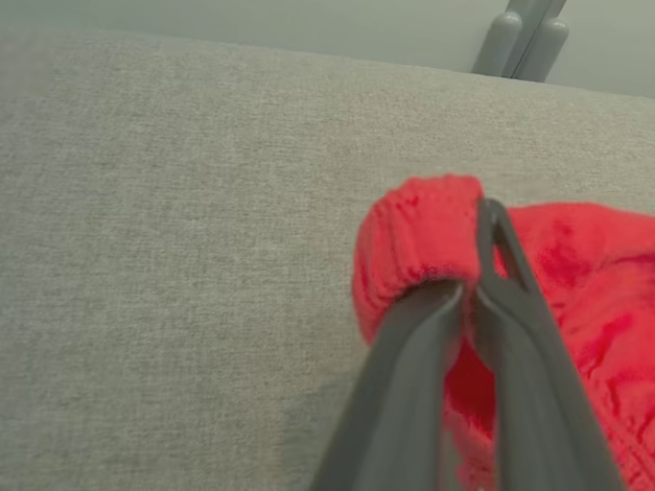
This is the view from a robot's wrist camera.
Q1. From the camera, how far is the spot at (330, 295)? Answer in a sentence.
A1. Looking through the camera, the spot at (330, 295) is about 220 millimeters away.

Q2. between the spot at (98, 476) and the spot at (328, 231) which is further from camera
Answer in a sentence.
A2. Comparing the spot at (98, 476) with the spot at (328, 231), the object at greater depth is the spot at (328, 231).

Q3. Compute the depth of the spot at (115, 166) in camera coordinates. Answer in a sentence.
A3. The depth of the spot at (115, 166) is 245 millimeters.

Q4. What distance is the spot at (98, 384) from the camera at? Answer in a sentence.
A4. The scene depth at the spot at (98, 384) is 196 millimeters.

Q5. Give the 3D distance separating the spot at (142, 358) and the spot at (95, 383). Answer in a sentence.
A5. The spot at (95, 383) lies at a distance from the spot at (142, 358) of about 15 millimeters.

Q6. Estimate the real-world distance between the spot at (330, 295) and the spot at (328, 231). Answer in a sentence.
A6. The estimated distance from the spot at (328, 231) to the spot at (330, 295) is 31 millimeters.

